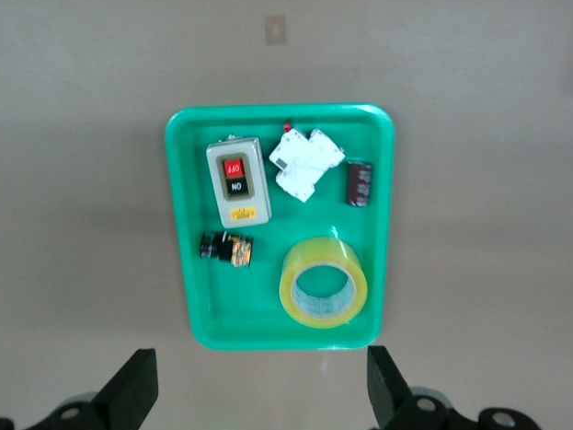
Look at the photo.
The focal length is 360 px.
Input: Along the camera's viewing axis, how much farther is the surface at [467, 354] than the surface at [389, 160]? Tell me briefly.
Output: Around 11.6 centimeters, I think.
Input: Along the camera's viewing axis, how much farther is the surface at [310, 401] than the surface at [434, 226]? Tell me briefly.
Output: Around 10.3 centimeters, I think.
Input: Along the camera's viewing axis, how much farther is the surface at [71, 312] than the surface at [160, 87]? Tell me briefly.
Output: Around 10.5 centimeters, I think.
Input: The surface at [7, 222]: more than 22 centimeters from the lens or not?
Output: yes
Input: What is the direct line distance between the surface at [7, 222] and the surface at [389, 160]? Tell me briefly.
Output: 50.7 centimeters or so.
